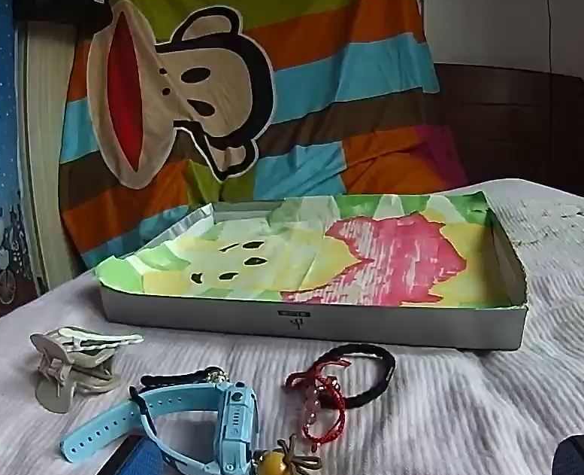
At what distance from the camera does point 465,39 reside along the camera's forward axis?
161.9 centimetres

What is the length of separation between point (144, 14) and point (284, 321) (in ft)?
5.159

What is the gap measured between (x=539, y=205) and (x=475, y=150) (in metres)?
1.229

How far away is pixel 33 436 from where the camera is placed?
0.217 meters

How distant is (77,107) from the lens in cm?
141.8

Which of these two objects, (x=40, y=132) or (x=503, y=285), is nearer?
(x=503, y=285)

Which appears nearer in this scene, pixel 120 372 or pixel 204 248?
pixel 120 372

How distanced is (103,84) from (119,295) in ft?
4.348

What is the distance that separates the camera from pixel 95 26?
54.06 inches

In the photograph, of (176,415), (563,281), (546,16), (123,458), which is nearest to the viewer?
(123,458)

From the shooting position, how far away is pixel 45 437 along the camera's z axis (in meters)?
0.216

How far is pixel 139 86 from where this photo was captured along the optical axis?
1.447 m

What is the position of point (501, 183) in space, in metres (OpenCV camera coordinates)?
(0.292, -0.084, 0.604)

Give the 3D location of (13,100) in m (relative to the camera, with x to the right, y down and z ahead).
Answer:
(-0.799, -0.415, 1.106)

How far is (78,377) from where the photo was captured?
26.2 centimetres

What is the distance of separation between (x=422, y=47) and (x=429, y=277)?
142.3 cm

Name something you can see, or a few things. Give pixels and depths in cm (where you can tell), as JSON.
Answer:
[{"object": "shallow grey box", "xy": [311, 327], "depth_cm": 31.9}, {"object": "black hair tie", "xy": [364, 371]}, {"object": "blue watch", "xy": [200, 424], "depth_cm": 23.6}, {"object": "red bracelet", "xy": [320, 401]}, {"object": "striped monkey cloth", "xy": [260, 49], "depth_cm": 159.3}]

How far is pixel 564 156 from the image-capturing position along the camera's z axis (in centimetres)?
157.5
